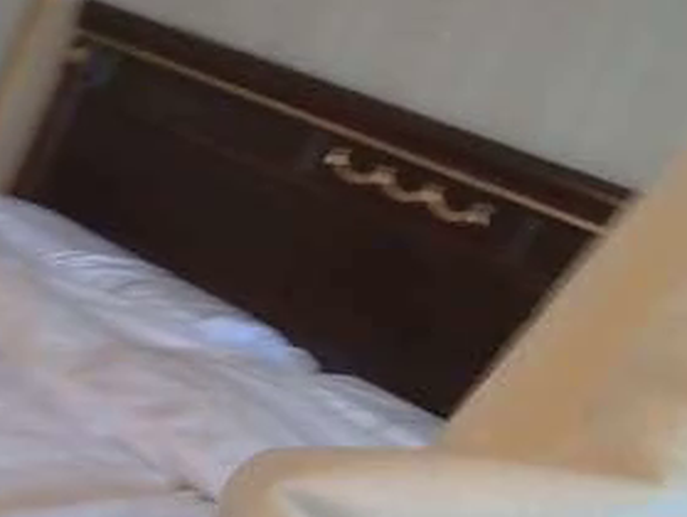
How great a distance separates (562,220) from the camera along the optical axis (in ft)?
6.103

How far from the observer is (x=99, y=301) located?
4.068 feet

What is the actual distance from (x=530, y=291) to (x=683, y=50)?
1.656 feet

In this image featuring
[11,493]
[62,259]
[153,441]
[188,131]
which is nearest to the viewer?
[11,493]

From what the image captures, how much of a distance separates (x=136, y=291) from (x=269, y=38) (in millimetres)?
758

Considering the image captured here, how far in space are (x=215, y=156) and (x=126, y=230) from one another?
0.892 feet

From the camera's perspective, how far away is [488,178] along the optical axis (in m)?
1.929

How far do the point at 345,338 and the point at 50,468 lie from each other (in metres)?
1.263

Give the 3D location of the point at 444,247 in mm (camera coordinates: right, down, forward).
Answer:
(187, -19, 1929)

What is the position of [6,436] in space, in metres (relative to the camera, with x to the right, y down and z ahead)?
(-0.267, 0.141, 0.735)

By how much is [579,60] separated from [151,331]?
111.1 centimetres

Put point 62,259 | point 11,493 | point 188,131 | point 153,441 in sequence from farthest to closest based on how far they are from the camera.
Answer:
point 188,131 > point 62,259 > point 153,441 > point 11,493

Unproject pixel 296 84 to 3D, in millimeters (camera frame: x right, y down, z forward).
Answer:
(-105, -367, 2113)

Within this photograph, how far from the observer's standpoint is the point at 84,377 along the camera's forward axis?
953 millimetres

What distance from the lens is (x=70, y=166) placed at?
7.564 ft

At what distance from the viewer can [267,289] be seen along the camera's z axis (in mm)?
2050

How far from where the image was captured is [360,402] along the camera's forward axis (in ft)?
4.703

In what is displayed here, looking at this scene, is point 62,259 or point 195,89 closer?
point 62,259

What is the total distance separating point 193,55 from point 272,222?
0.454 m

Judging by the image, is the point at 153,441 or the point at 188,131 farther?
the point at 188,131

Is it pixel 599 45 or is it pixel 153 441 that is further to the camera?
pixel 599 45

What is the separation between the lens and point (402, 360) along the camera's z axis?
190.8 centimetres

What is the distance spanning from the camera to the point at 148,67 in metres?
2.270
